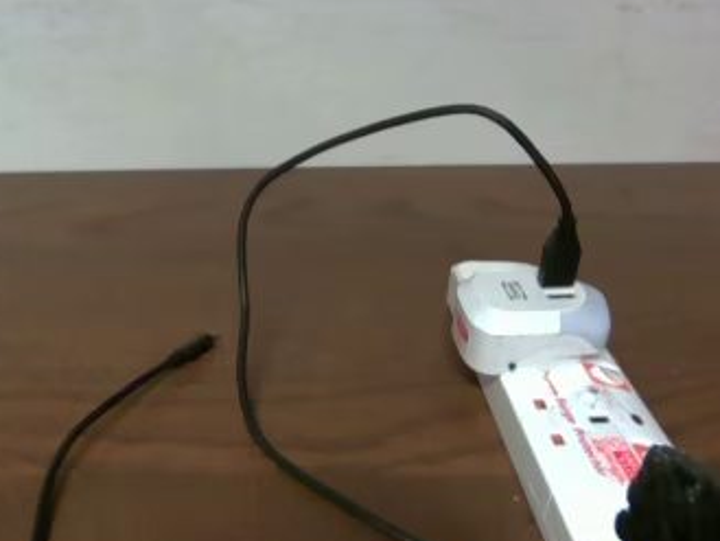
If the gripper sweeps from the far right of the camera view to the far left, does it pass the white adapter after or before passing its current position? Before
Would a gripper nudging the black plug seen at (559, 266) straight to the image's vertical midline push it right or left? Left
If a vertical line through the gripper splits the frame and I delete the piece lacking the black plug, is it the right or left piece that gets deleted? Left
